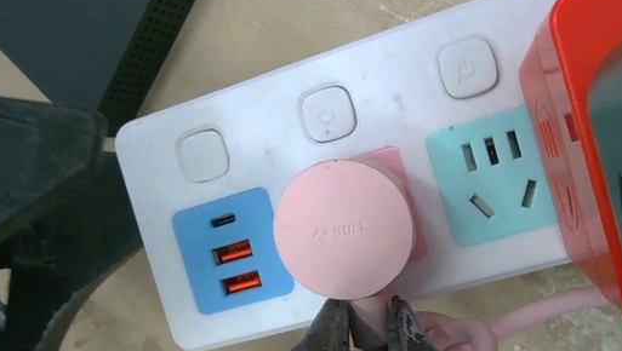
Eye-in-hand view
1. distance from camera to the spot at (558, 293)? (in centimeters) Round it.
Roughly 19 centimetres
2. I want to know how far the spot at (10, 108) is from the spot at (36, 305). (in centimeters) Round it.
Roughly 13 centimetres
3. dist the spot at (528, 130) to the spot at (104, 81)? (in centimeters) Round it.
Roughly 21 centimetres
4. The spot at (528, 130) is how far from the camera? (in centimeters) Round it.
Roughly 14 centimetres
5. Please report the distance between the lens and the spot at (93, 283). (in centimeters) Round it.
Roughly 22 centimetres
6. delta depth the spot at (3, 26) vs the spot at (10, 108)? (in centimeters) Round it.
Roughly 19 centimetres
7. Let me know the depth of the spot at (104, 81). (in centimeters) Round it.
Roughly 27 centimetres
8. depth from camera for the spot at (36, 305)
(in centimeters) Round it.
Roughly 22 centimetres
